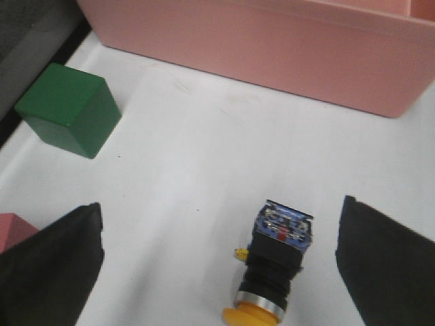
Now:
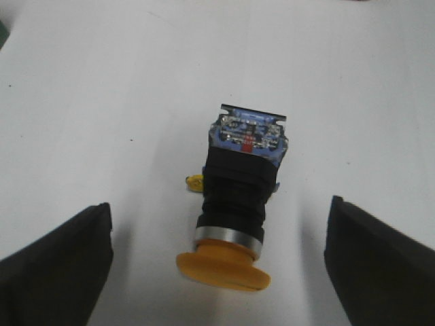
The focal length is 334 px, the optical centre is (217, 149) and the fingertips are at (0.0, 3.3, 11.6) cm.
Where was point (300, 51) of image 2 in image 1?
[332, 155]
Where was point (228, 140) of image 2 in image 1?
[269, 228]
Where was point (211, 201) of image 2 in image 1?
[252, 272]
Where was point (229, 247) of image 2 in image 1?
[261, 311]
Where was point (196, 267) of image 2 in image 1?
[236, 320]
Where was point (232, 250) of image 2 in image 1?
[263, 313]
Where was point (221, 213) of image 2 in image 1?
[258, 284]
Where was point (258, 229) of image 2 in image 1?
[283, 301]
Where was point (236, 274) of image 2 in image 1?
out of view
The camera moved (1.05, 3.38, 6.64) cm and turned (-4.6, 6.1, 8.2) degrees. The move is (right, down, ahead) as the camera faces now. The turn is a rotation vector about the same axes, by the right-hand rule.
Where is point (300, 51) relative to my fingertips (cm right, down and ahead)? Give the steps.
In image 1: (332, 155)
Lens distortion: small
With the camera's turn undone = (332, 155) rotated by (4.6, -6.1, -8.2) degrees = (292, 115)
Disparity in y = 115 - 51 = 64 px
Pixels from centre = 115 - 149 = -34 px
Depth = (focal length · move down - pixels from centre · move ahead) / disparity = (334 · 3.38 - (-34) · 6.64) / 64 = (1128.92 - (-225.76)) / 64 = 1354.68 / 64 = 21.2 cm
Right of the camera = (x - centre x) · depth / focal length = (300 - 217) · 21.2 / 334 = 5.3 cm
Down from the camera = (y - centre y) · depth / focal length = (51 - 149) · 21.2 / 334 = -6.2 cm
Offset = (right, down, depth) - fingertips = (5.3, -6.2, 21.2) - (0.0, 3.3, 11.6) = (5.3, -9.5, 9.6) cm
Between the fingers? no
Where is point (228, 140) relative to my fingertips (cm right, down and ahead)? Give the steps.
In image 1: (269, 228)
Lens distortion: small
With the camera's turn undone = (269, 228) rotated by (4.6, -6.1, -8.2) degrees = (241, 194)
Disparity in y = 194 - 140 = 54 px
Pixels from centre = 194 - 149 = 45 px
Depth = (focal length · move down - pixels from centre · move ahead) / disparity = (334 · 3.38 - 45 · 6.64) / 54 = (1128.92 - 298.8) / 54 = 830.12 / 54 = 15.4 cm
Right of the camera = (x - centre x) · depth / focal length = (228 - 217) · 15.4 / 334 = 0.5 cm
Down from the camera = (y - centre y) · depth / focal length = (140 - 149) · 15.4 / 334 = -0.4 cm
Offset = (right, down, depth) - fingertips = (0.5, -0.4, 15.4) - (0.0, 3.3, 11.6) = (0.5, -3.7, 3.8) cm
Between the fingers? no
